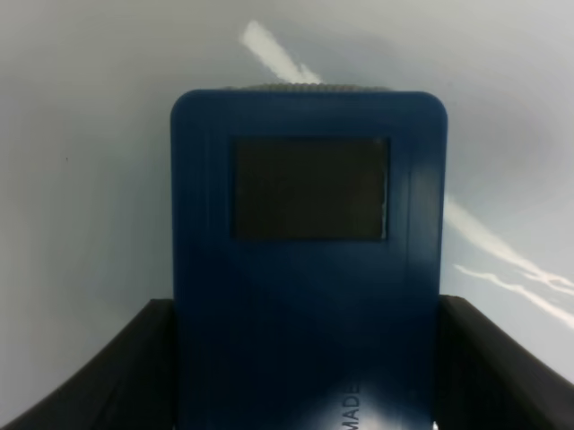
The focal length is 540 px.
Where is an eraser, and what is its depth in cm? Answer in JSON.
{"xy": [310, 225], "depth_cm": 10.6}
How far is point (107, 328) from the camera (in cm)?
15.0
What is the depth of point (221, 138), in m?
0.10
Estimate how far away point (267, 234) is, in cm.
10.6
